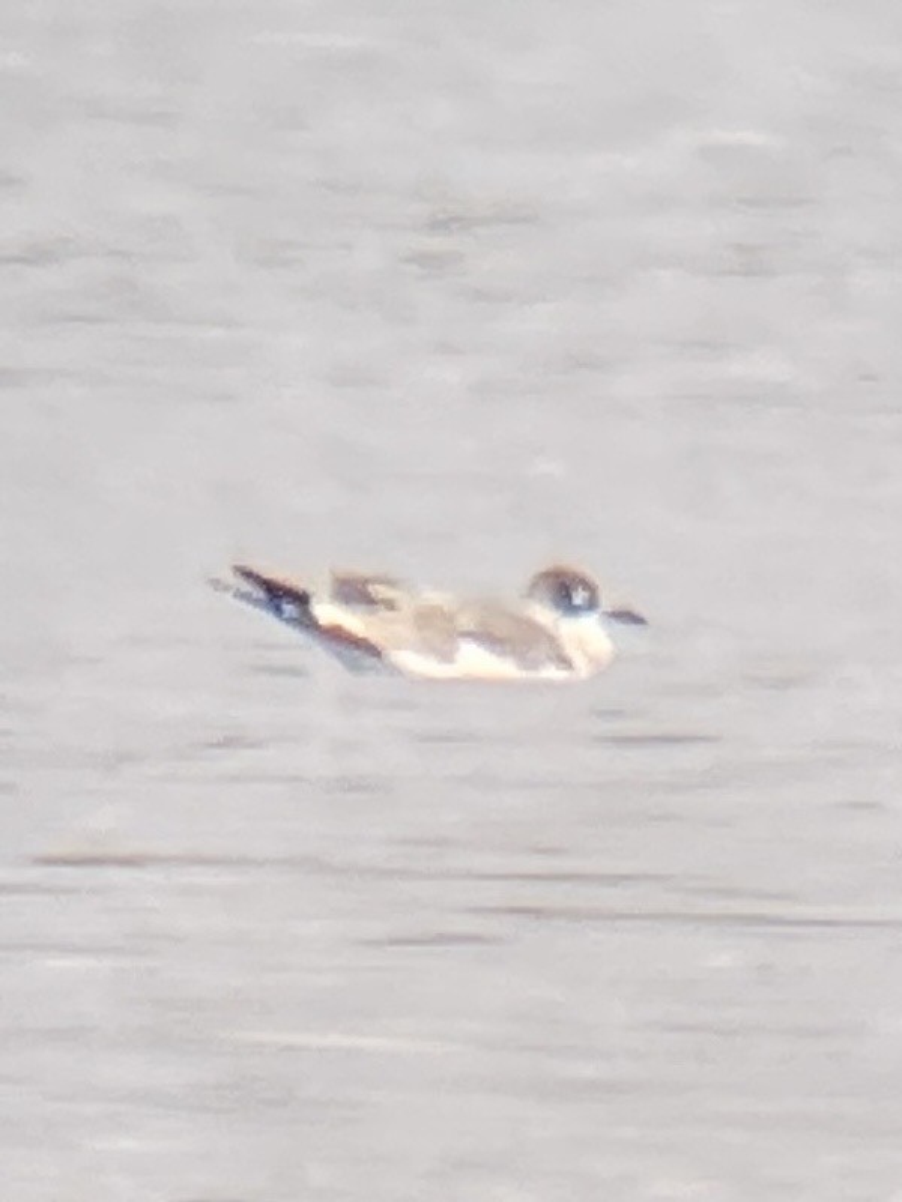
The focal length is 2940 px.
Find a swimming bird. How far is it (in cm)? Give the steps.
Location: (445, 624)
Edges: (211, 582), (644, 624)
Apparent span = √((644 - 211)² + (624 - 582)²) = 435 px
Actual span ≈ 32.0 cm
Distance = focal length × actual span / apparent span = 2940 × 32.0 / 435 = 216.3 cm
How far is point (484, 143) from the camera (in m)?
2.085
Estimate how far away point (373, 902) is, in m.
2.224
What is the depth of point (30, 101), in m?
2.099
